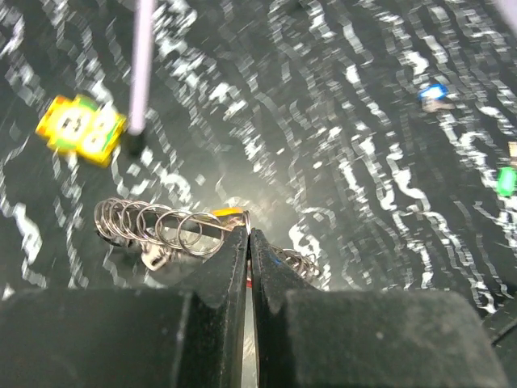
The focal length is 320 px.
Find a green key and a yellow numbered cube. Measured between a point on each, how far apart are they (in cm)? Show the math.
Green key: at (506, 179), depth ≈ 45.4 cm
Yellow numbered cube: at (79, 127), depth ≈ 30.9 cm
Difference across the image ≈ 54.2 cm
Depth difference = 45.4 - 30.9 = 14.5 cm
Straight-line distance = √(difference across the image² + depth difference²) = √(54.2² + 14.5²) = 56.1 cm
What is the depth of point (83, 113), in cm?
31.3
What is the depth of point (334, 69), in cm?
43.5
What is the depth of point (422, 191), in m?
0.414
